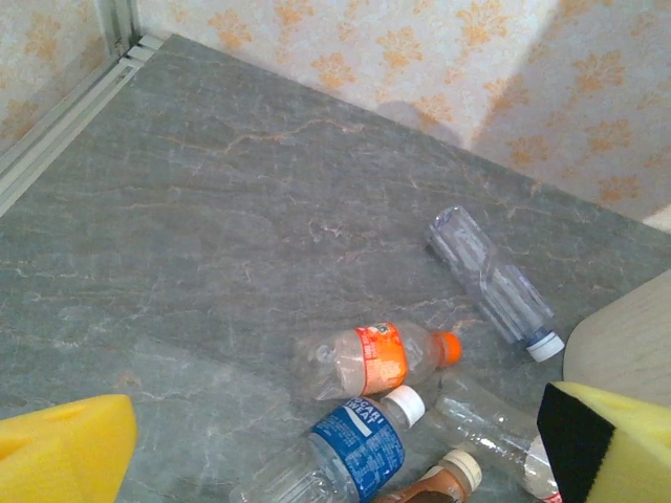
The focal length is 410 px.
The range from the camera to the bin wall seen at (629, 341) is 37.2 centimeters.
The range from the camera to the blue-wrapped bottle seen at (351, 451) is 28.7 centimeters.
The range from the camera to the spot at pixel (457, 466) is 33.2 centimeters.
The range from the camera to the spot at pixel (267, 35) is 52.6 centimeters.
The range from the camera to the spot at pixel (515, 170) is 59.2 centimeters.
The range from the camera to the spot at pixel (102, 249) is 38.1 centimeters.
